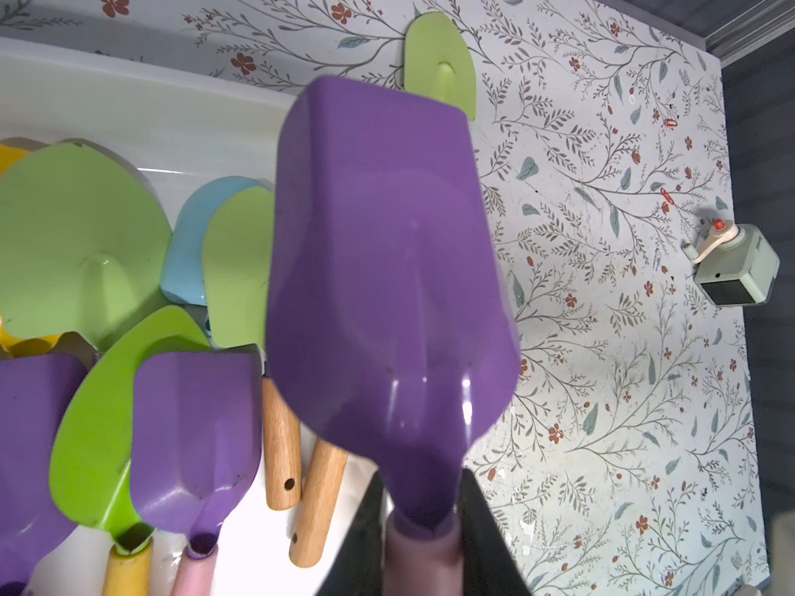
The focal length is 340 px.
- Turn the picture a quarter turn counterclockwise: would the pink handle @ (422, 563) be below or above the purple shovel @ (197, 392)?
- above
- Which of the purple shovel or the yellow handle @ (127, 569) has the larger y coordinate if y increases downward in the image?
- the yellow handle
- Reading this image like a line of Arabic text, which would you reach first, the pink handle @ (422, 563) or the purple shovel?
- the pink handle
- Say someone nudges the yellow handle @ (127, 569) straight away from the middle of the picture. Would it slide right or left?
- left
